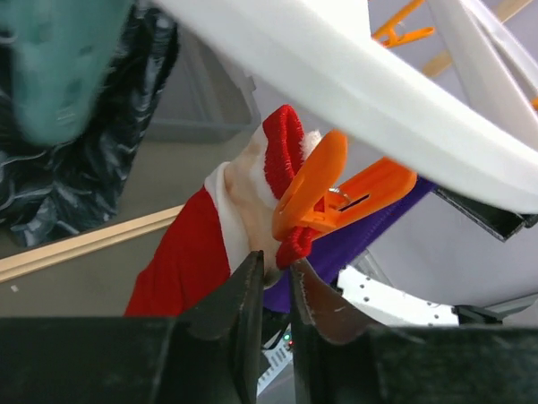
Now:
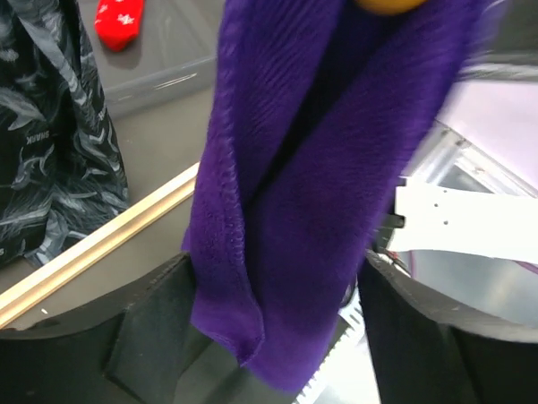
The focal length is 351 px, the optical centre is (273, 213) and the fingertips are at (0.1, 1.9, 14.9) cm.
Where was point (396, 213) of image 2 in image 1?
[337, 286]
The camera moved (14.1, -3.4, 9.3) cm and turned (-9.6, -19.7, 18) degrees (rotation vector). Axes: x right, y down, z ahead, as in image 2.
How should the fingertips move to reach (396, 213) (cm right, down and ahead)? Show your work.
In image 1: (337, 286)
Lens distortion: small
Without the rotation = (337, 286) rotated by (9.6, 19.7, -18) degrees = (485, 186)
Shift in x = 485 - 396 = 89 px
Pixels from centre = 485 - 273 = 212 px
Depth = (focal length * move right - pixels from centre * move ahead) / shift = (351 * 14.1 - 212 * 9.3) / 89 = (4949.1 - 1971.6) / 89 = 2977.5 / 89 = 33.5 cm
Right of the camera = (x - centre x) * depth / focal length = (396 - 273) * 33.5 / 351 = 11.7 cm
Down from the camera = (y - centre y) * depth / focal length = (213 - 213) * 33.5 / 351 = 0.0 cm
Offset = (right, down, depth) - fingertips = (11.7, 0.0, 33.5) - (0.1, 1.9, 14.9) = (11.6, -1.9, 18.6) cm
Is that point where the fingertips would close? no
